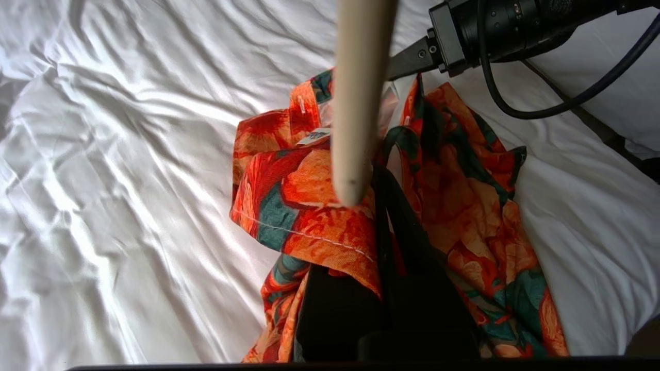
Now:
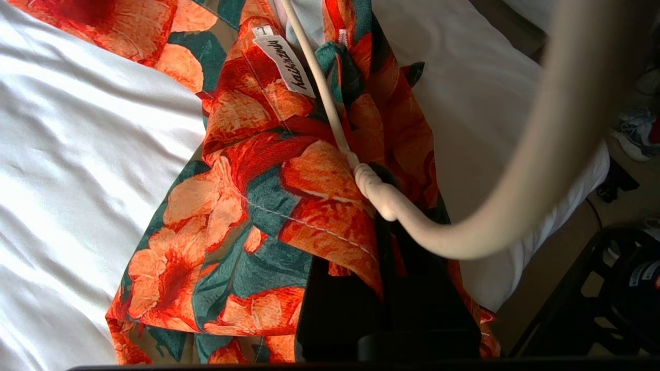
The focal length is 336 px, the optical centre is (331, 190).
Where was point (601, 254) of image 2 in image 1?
out of view
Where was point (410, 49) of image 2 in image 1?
[518, 138]
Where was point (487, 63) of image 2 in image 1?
[586, 157]
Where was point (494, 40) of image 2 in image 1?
[591, 138]
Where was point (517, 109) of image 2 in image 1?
[615, 199]
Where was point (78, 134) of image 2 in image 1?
hidden
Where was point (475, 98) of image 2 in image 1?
[577, 184]
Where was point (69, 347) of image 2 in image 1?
[243, 341]
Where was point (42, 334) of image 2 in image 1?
[224, 326]
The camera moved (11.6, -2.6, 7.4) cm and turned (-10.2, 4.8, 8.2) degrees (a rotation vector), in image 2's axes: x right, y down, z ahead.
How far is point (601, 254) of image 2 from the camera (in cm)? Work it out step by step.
Same point in image 1: out of view, so can't triangulate
Depth ≈ 37.9 cm
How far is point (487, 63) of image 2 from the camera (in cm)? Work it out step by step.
Same point in image 1: (586, 157)
Lens distortion: small
Corrected for the turn = (586, 157) rotated by (10.2, -4.8, -8.2) degrees = (543, 65)
Parallax in x = 543 - 487 = 56 px
Pixels from centre = 543 - 331 = 212 px
Depth = (focal length * move right - pixels from centre * move ahead) / parallax = (336 * 11.6 - 212 * 7.4) / 56 = (3897.6 - 1568.8) / 56 = 2328.8 / 56 = 41.6 cm
